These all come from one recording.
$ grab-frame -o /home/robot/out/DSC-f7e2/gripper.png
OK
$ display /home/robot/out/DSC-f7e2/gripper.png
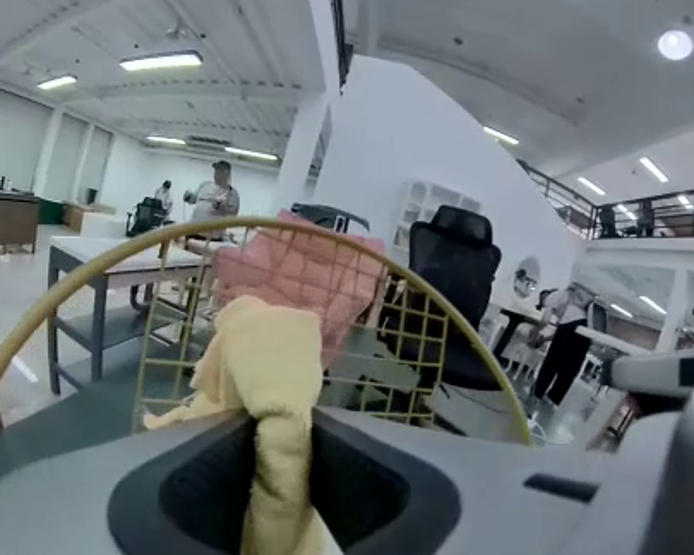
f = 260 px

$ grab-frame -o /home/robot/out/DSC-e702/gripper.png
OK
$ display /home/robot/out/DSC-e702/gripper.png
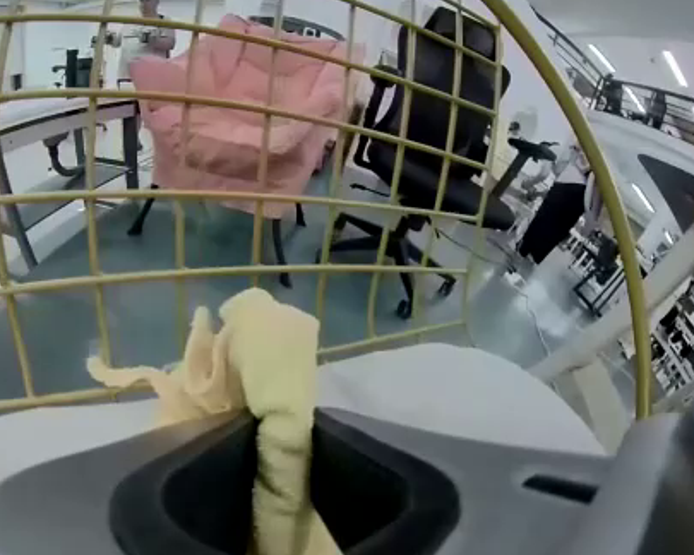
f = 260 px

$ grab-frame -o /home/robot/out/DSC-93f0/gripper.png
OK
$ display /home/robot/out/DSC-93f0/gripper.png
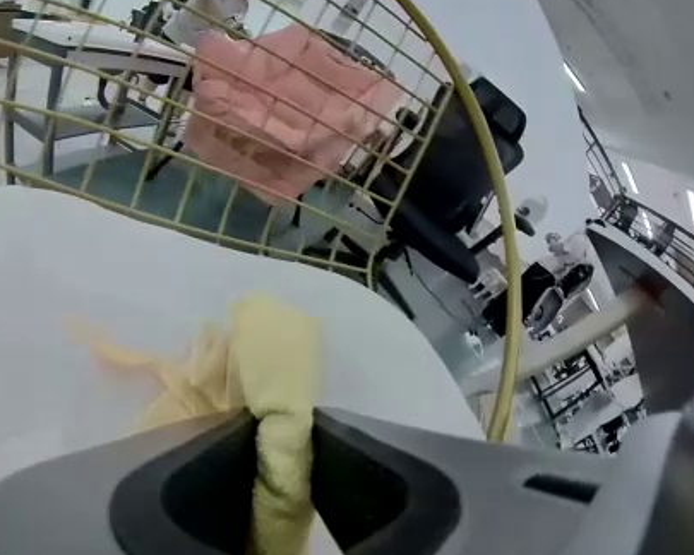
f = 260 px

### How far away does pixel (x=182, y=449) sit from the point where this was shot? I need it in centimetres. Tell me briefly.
Close to 5cm.

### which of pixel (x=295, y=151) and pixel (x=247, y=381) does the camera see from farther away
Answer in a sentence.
Pixel (x=295, y=151) is the farther one.

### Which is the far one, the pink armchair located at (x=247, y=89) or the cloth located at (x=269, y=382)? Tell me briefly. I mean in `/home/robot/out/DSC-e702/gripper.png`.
The pink armchair.

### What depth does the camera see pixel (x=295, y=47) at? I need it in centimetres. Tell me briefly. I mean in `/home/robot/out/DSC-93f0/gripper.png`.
Roughly 94cm from the viewpoint.

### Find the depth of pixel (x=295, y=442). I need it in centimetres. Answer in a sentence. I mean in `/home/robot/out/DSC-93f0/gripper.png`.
I'd say 9cm.

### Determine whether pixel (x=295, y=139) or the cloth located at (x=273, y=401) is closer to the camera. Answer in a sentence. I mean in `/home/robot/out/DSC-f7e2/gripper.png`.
The cloth located at (x=273, y=401) is closer to the camera.

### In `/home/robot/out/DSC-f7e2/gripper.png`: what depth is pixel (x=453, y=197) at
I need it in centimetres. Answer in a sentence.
It's 338cm away.

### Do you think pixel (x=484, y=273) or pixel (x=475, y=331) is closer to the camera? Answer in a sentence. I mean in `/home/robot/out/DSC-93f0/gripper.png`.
Pretty sure it's pixel (x=475, y=331).

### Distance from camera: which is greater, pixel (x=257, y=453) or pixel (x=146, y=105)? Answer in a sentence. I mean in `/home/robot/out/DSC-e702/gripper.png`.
That would be pixel (x=146, y=105).

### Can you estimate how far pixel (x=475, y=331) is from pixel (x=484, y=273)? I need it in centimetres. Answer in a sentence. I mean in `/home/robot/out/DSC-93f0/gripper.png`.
The distance is about 144cm.

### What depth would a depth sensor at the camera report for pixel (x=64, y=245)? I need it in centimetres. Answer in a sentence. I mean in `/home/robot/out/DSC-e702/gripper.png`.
That's 55cm.

